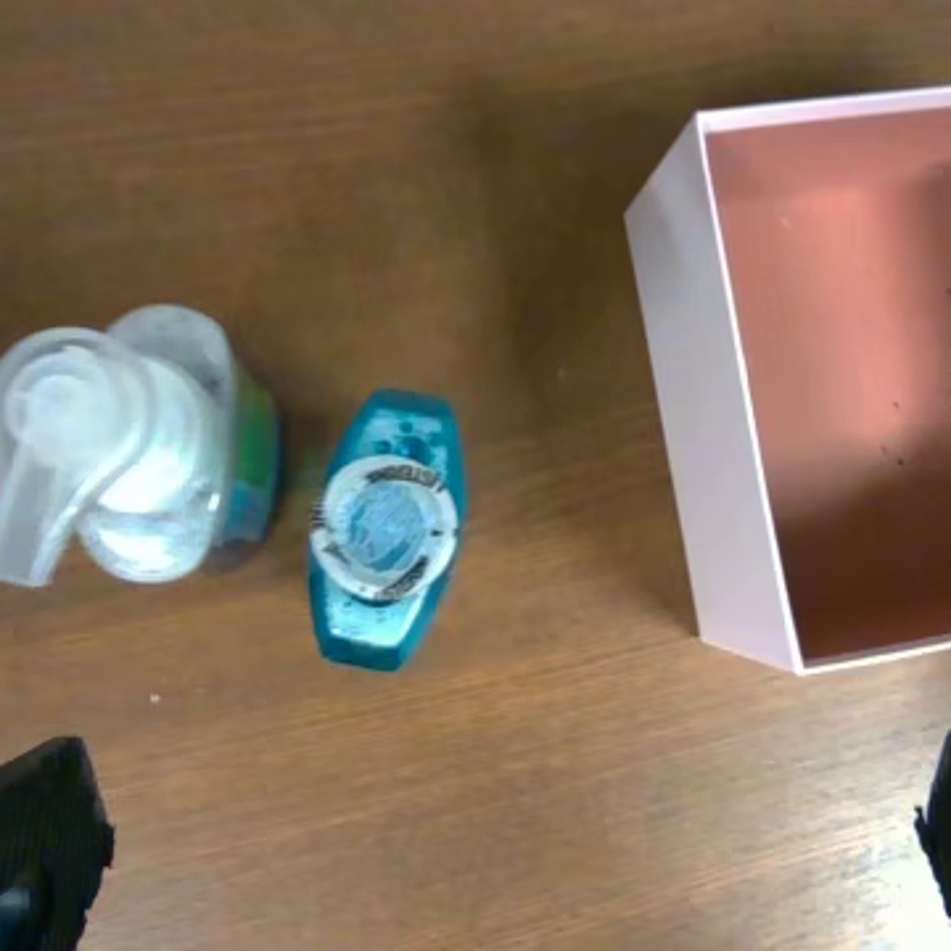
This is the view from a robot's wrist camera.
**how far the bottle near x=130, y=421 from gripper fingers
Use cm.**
13.7 cm

